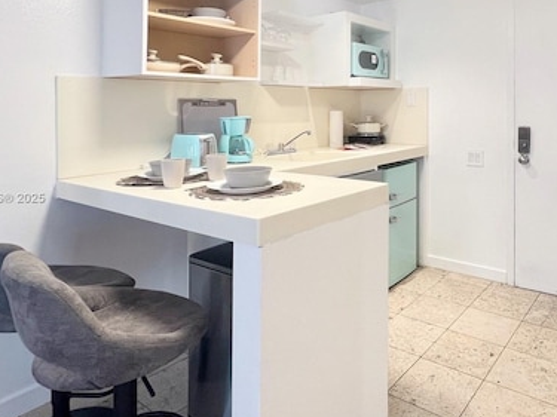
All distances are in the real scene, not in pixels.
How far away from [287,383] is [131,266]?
4.47 feet

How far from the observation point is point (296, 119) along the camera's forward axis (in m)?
3.19

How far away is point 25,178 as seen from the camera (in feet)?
6.66

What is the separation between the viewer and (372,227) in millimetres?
1569

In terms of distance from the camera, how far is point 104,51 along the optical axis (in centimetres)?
217

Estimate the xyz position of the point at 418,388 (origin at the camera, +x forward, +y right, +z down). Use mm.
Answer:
(2020, 640, 814)

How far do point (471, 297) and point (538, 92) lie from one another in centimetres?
143

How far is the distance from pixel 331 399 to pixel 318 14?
9.08 ft

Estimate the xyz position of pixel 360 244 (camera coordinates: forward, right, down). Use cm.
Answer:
(152, 28, 12)

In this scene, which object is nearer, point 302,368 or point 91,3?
point 302,368

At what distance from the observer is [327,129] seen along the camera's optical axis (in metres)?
3.44

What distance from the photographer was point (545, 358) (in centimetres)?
217

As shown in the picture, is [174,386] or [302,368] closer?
[302,368]

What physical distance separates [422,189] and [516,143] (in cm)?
79

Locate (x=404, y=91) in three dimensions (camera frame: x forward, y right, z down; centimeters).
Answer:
(351, 102, -94)

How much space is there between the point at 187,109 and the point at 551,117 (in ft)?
7.49

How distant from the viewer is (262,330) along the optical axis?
1.17 meters

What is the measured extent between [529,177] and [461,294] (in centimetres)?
93

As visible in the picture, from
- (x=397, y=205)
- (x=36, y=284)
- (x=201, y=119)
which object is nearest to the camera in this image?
(x=36, y=284)

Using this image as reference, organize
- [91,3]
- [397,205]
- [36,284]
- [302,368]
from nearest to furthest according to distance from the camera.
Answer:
[36,284]
[302,368]
[91,3]
[397,205]

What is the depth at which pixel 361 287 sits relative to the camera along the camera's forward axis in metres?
1.53

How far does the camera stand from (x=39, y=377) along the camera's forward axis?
4.36ft
